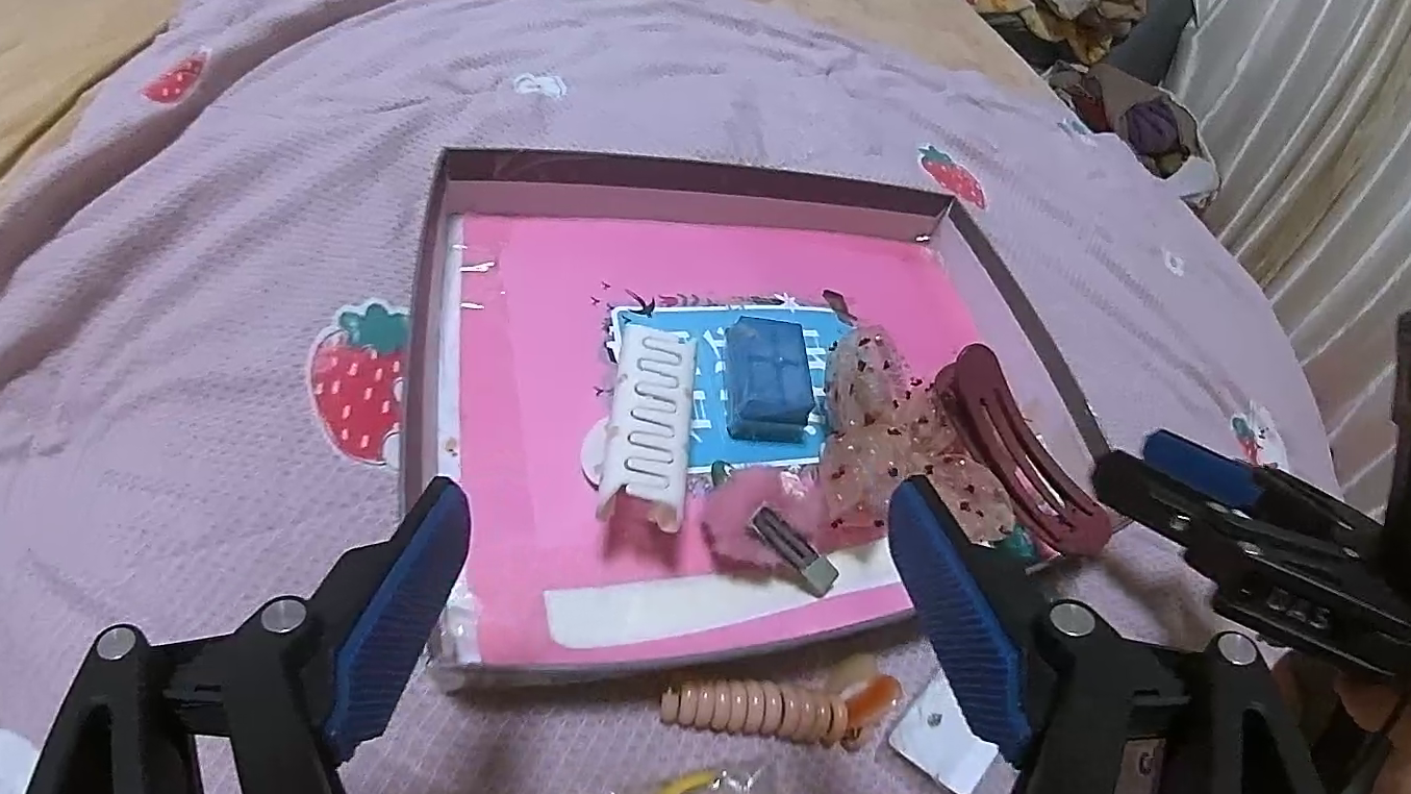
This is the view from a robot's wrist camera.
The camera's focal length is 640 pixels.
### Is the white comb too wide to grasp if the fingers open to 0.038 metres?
no

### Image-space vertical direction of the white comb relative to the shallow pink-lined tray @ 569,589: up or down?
up

